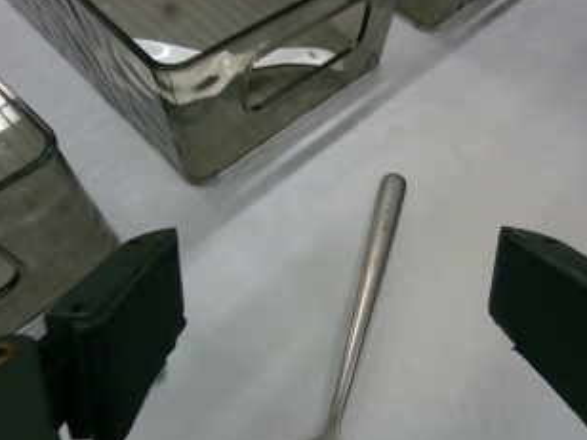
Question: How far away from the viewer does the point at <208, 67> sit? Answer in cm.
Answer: 15.8 centimeters

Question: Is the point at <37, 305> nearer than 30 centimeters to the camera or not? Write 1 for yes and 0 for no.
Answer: 1

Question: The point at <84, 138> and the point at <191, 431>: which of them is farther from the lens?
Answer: the point at <84, 138>

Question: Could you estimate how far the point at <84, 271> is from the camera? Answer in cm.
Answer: 18.1 centimeters

